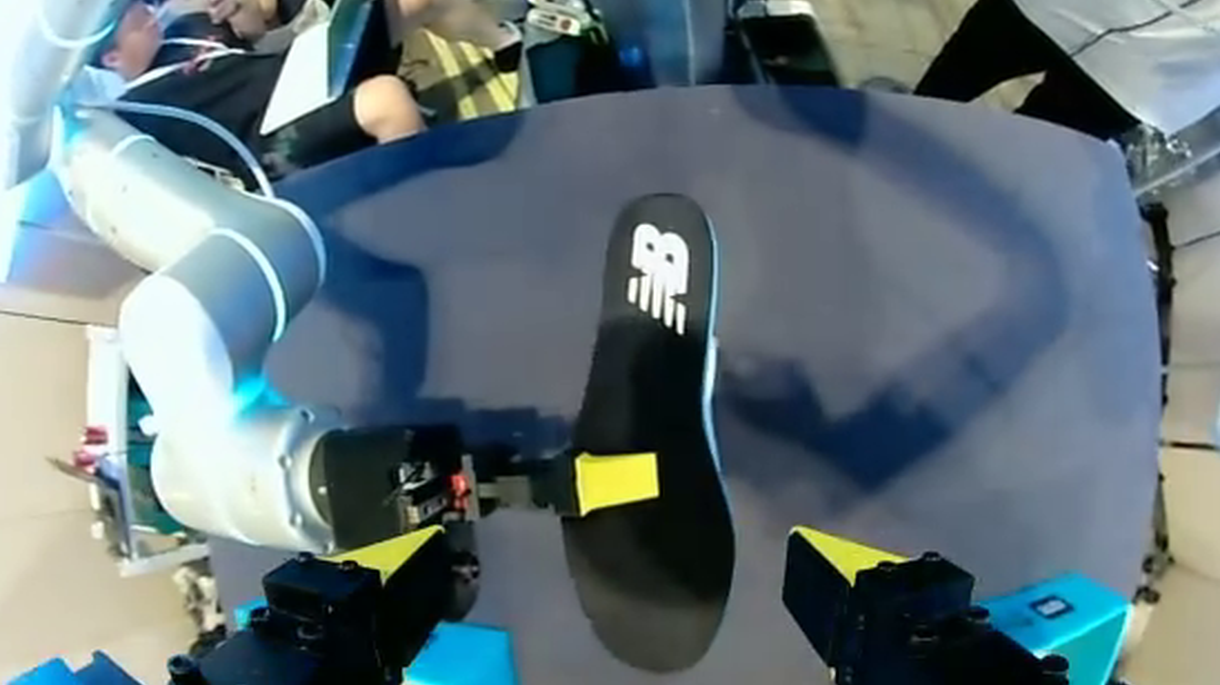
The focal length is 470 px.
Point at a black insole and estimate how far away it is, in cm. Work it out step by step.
Pixel: (652, 563)
Edge pixels: (574, 433), (707, 433)
Size in the image = 707 - 574 = 133 px
True size: about 6.5 cm
Depth = focal length * true size / size in the image = 470 * 6.5 / 133 = 23.0 cm
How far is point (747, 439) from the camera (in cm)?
46.1
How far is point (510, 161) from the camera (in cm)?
52.6
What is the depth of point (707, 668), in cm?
44.7
